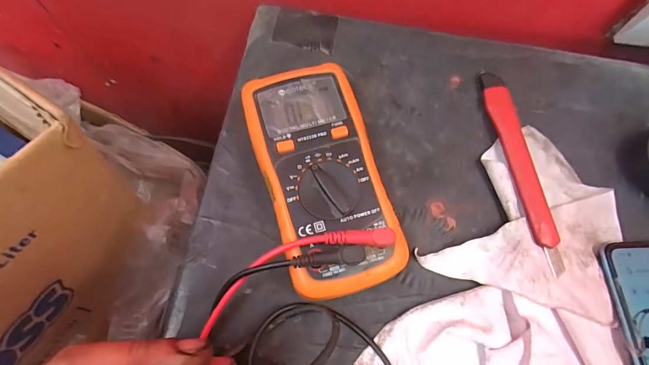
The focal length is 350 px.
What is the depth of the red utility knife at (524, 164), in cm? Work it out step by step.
Opposite edges: (487, 72), (560, 274)
Physical span across the view ≈ 14.4 cm
Span in pixels = √((560 - 487)² + (274 - 72)²) = 215 px
Distance = focal length · physical span / span in pixels = 350 · 14.4 / 215 = 23.4 cm
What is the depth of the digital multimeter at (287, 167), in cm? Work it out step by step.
Opposite edges: (292, 70), (358, 292)
Physical span across the view ≈ 14.2 cm
Span in pixels = √((358 - 292)² + (292 - 70)²) = 232 px
Distance = focal length · physical span / span in pixels = 350 · 14.2 / 232 = 21.4 cm
